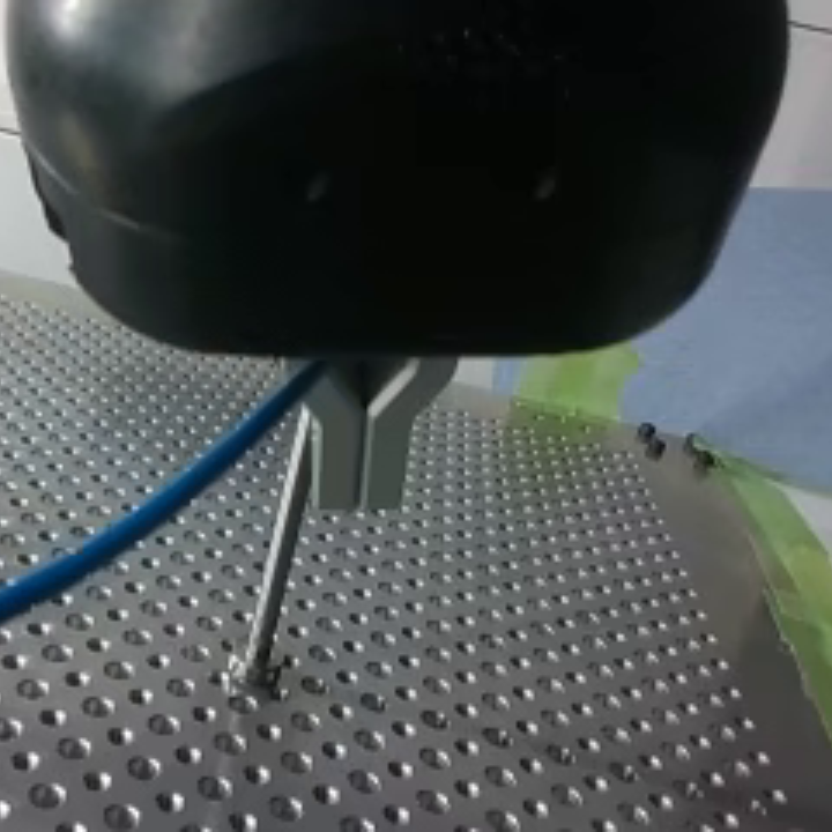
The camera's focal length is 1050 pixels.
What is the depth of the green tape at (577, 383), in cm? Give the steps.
Actual size ≈ 7.3 cm
Opposite edges: (518, 381), (625, 381)
Size in pixels = 625 − 518 = 107 px
Distance = focal length × actual size / size in pixels = 1050 × 7.3 / 107 = 71.6 cm
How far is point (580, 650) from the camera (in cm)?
39.8
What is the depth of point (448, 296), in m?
0.09
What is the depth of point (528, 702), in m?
0.36
